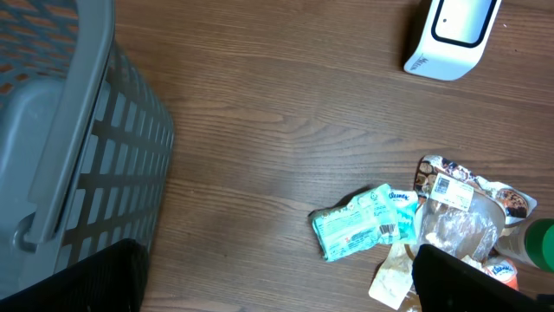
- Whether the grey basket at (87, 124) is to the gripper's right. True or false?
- False.
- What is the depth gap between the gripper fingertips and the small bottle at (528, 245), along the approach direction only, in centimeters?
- About 19.7 centimeters along the axis.
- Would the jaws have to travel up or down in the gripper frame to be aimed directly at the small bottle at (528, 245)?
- In gripper coordinates, pointing straight at the small bottle at (528, 245) requires the gripper to move down.
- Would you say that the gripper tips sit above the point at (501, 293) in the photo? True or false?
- True.
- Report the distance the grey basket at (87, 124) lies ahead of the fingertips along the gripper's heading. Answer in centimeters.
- The grey basket at (87, 124): 7.6 centimeters.
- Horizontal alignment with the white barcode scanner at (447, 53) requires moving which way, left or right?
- Should be right.
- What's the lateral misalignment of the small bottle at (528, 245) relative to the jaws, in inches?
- Maybe 12.5 inches to the right.
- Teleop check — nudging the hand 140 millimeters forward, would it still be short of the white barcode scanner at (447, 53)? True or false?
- True.
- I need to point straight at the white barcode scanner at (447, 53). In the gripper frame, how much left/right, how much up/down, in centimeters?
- Go 23.0 centimeters to the right and 3.2 centimeters up.
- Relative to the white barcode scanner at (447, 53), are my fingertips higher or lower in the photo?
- In the photo, the fingertips appear lower than the white barcode scanner at (447, 53).
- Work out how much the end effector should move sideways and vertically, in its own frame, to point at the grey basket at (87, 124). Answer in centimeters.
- In the gripper frame, pointing the fingers straight at the grey basket at (87, 124) calls for a shift of 10.5 centimeters to the left and 2.0 centimeters up.
